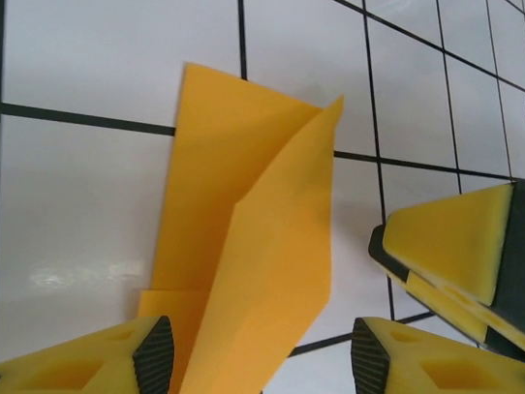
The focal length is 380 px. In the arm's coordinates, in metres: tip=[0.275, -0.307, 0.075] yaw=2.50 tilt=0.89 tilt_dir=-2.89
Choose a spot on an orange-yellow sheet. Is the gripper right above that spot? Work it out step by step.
Orange-yellow sheet: at (240, 284)
Going straight down, the gripper lands at: (155, 310)
Offset right in the picture ≈ 0.033 m
Offset up in the picture ≈ 0.009 m
Picture right, in the arm's axes = (cos(yaw), sin(yaw)) = (cos(2.50), sin(2.50)) = (-0.801, 0.598)
Picture up, in the arm's axes = (-sin(yaw), cos(yaw)) = (-0.598, -0.801)
Move = offset right × picture right + offset up × picture up = 0.033 × (-0.801, 0.598) + 0.009 × (-0.598, -0.801) = (-0.032, 0.013) m
Goal = tip + move = (0.275, -0.307) + (-0.032, 0.013) = (0.243, -0.294) m
Length of the move = √((-0.032)² + 0.013²) = 0.035 m
Lined up (within 0.02 m)? 0.035 ≥ 0.02, so no
